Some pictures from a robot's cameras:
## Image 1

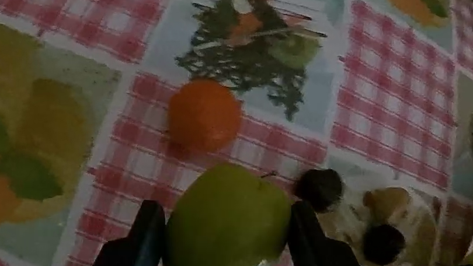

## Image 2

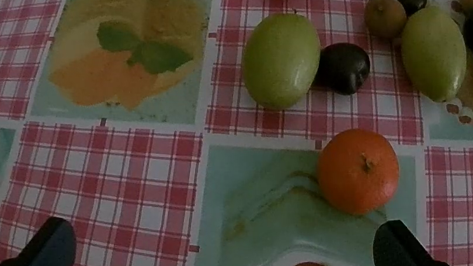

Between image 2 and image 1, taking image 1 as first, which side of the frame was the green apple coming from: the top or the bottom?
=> the bottom
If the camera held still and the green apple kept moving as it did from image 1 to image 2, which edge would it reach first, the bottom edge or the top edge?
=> the top edge
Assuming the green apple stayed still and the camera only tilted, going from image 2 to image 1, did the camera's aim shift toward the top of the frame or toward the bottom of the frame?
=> toward the top of the frame
